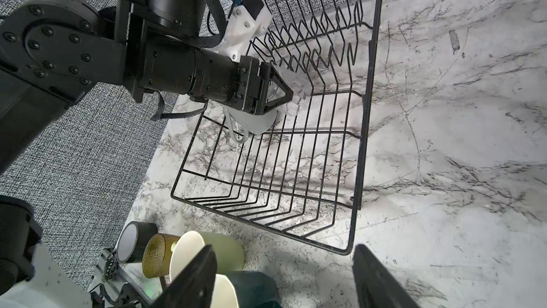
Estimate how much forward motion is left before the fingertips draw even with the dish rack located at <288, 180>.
Around 10.4 inches
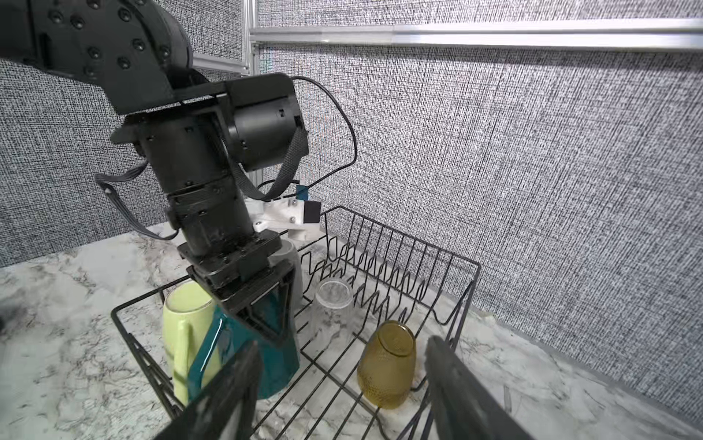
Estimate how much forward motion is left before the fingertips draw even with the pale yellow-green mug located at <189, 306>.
Around 6.0 inches
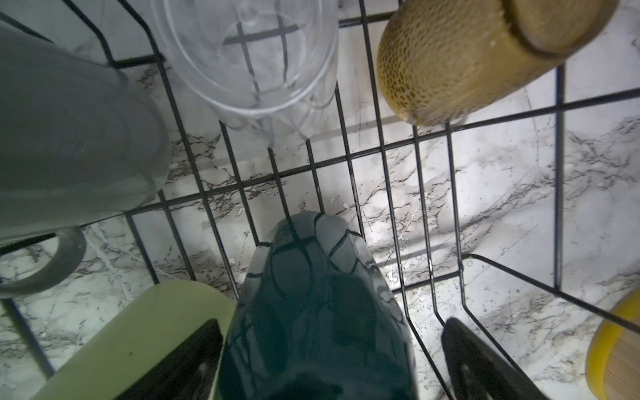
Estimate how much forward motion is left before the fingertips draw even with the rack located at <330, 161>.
Around 4.0 inches
